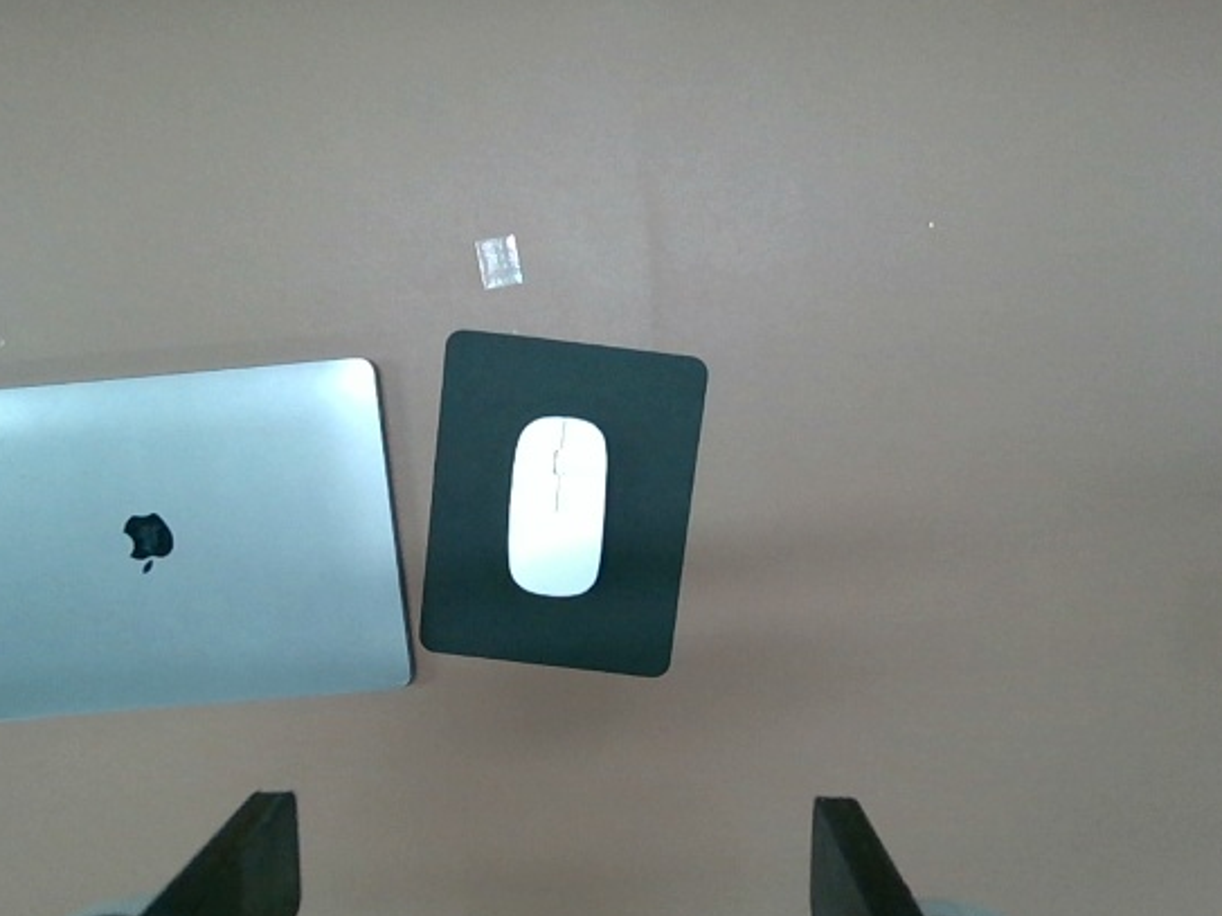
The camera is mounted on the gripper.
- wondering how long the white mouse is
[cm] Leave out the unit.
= 11.3
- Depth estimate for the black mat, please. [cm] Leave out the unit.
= 54.3
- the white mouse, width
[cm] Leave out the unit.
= 5.9
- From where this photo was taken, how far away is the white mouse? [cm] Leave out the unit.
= 55.0
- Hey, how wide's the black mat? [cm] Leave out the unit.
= 16.2
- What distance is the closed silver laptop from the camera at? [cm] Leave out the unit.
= 54.5
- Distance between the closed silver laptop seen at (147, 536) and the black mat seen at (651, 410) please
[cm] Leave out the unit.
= 32.6
